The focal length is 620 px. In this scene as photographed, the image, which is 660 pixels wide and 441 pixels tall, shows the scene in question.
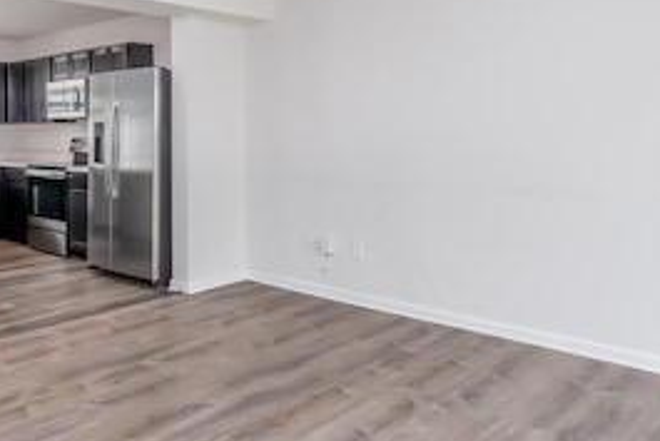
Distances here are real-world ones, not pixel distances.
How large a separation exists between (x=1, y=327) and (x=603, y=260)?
3748 mm

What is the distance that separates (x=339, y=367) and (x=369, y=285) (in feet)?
4.33

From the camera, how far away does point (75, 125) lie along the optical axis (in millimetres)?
7095

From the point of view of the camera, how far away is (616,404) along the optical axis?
3.59m

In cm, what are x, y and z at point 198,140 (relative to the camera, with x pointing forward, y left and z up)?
(504, 112, 67)

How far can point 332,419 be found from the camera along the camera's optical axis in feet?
10.2

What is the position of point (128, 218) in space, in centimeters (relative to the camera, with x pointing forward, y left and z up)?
(519, 178, 2)

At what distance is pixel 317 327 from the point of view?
4403 millimetres

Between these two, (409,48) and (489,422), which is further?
(409,48)

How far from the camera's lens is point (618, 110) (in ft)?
13.2

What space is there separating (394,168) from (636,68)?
1.57 m

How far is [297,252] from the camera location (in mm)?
5327

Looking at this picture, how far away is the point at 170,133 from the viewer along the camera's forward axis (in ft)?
16.6

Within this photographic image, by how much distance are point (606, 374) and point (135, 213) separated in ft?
11.1

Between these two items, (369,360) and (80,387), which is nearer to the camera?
(80,387)

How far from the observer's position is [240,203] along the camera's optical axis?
5.51 metres

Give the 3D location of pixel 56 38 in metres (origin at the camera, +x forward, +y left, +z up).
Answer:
(7.20, 3.52, 2.34)

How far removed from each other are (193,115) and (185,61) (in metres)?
0.46

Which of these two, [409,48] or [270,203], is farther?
[270,203]

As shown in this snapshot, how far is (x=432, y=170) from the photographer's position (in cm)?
464

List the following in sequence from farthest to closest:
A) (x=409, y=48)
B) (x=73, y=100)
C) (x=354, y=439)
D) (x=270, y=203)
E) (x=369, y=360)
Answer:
(x=73, y=100)
(x=270, y=203)
(x=409, y=48)
(x=369, y=360)
(x=354, y=439)

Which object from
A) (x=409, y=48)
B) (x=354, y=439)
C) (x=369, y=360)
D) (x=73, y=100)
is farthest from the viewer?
(x=73, y=100)

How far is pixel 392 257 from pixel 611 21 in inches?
80.8
